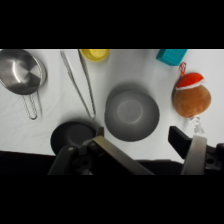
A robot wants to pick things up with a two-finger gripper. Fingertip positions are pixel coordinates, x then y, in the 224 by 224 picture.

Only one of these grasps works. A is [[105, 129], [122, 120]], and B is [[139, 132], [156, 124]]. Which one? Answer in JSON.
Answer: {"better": "A", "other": "slips"}

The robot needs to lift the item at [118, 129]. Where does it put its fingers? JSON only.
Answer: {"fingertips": [[104, 127], [121, 120]]}

